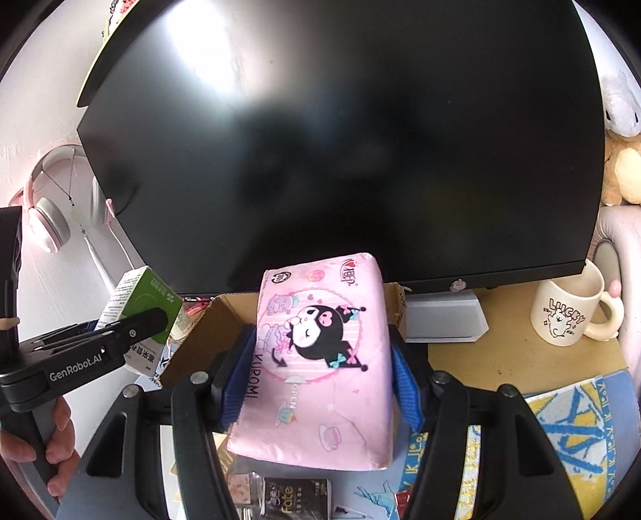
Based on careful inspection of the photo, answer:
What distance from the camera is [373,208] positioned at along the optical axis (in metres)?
0.193

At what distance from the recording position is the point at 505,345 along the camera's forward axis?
8.97 inches

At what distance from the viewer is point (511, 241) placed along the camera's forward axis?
171 mm

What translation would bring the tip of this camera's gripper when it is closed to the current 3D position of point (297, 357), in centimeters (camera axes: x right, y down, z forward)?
(-1.0, 0.1, -3.3)

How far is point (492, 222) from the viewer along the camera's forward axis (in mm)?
168

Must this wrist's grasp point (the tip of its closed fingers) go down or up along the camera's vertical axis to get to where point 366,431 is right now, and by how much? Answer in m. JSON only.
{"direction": "down", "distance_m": 0.020}

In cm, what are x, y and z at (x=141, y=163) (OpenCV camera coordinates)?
(-20.7, -12.1, 21.5)

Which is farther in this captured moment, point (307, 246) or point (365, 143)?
point (307, 246)

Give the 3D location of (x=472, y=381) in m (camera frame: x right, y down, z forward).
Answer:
(0.169, 0.127, 0.212)

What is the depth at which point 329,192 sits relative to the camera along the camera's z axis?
0.639ft

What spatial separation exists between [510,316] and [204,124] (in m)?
0.421

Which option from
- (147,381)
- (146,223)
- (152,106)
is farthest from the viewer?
(147,381)

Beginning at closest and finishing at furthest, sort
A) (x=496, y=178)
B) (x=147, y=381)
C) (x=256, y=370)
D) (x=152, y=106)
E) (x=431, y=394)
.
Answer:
(x=431, y=394) < (x=256, y=370) < (x=496, y=178) < (x=152, y=106) < (x=147, y=381)

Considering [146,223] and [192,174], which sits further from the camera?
[146,223]

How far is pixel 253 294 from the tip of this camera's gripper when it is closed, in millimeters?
177

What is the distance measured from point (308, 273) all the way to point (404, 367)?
0.228 feet

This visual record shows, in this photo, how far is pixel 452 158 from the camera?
149mm

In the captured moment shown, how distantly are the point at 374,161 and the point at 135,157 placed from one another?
266 millimetres

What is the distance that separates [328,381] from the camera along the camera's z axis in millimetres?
86

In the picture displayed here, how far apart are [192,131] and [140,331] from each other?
0.175 m

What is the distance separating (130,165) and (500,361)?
50.4 cm

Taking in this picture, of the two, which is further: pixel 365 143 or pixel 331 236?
pixel 331 236

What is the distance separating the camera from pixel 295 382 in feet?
0.289

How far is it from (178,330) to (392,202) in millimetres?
424

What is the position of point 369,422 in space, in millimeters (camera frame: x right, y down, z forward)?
(18, 54, 72)

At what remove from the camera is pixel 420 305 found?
25.4 cm

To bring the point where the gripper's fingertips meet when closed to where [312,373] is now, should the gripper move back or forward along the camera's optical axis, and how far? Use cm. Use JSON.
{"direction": "back", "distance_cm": 4.0}
